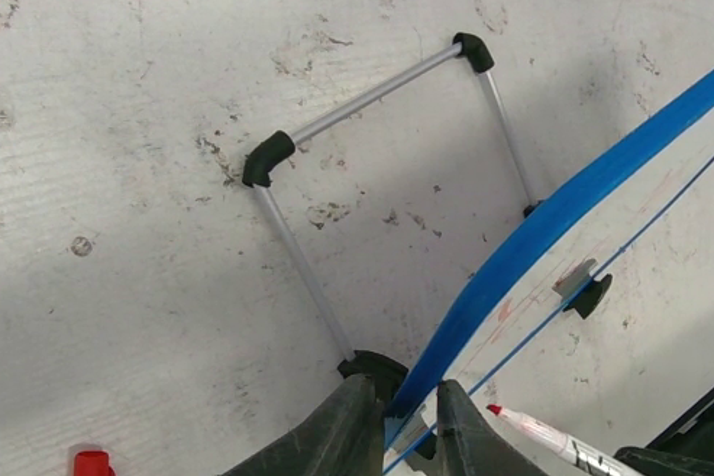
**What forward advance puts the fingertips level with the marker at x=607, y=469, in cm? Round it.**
3cm

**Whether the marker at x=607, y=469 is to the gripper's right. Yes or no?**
yes

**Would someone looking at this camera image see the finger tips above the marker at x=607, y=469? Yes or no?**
yes

